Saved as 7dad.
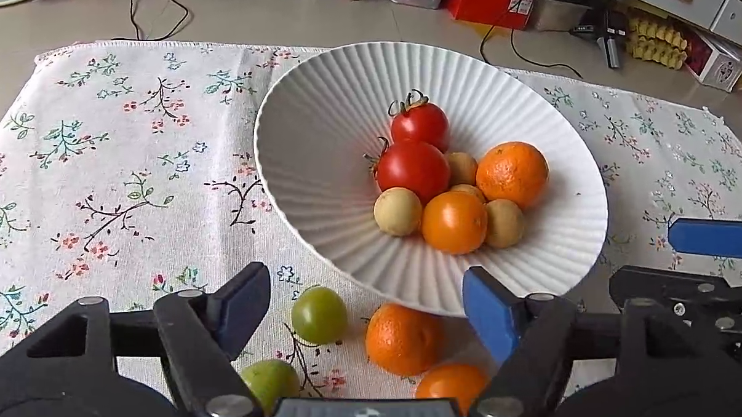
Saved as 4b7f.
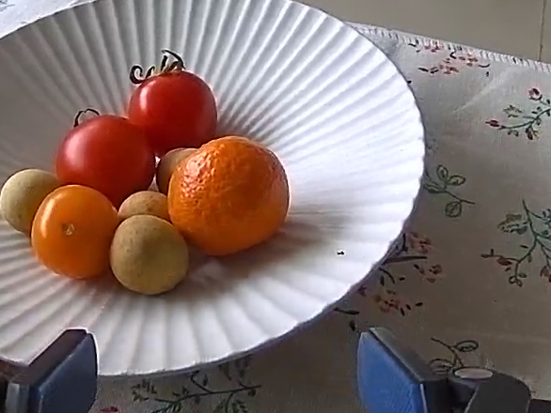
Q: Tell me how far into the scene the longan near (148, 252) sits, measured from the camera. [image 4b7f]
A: 0.220 metres
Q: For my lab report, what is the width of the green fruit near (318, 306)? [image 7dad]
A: 0.026 metres
